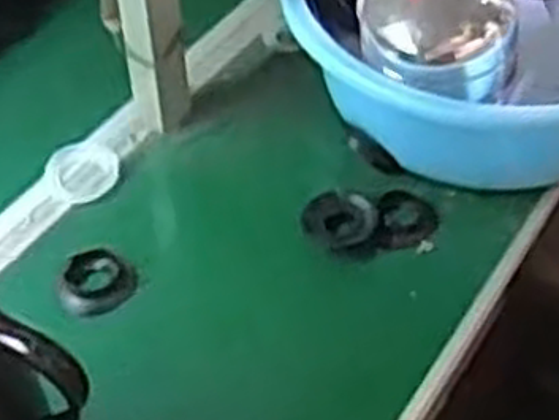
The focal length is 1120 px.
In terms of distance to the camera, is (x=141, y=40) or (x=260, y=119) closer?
(x=141, y=40)

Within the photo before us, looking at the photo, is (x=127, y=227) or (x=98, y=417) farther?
(x=127, y=227)

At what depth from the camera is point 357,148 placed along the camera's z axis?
100.9cm

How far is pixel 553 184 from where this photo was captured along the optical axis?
1007 mm

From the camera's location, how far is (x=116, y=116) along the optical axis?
1059mm

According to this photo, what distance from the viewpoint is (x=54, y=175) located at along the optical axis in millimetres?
1019

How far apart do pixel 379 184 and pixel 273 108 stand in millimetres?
133

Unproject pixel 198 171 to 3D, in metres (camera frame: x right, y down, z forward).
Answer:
(-0.071, -0.035, 1.029)

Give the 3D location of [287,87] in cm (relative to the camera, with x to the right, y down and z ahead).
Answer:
(0.8, -11.9, 109.5)

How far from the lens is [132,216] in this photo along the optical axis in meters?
0.990

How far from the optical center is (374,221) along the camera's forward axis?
96.8 cm

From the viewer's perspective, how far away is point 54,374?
0.698 metres

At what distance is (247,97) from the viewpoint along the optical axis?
1085 mm

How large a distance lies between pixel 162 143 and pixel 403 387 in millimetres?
317

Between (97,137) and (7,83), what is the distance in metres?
0.105

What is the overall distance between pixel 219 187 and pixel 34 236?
16.3 centimetres

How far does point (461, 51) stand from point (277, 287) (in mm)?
252

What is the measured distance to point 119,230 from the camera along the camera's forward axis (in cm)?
97.8

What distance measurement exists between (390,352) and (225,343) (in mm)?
134

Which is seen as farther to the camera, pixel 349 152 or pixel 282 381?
pixel 349 152

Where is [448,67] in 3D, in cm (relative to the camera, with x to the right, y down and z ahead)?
(13.5, -11.4, 88.5)
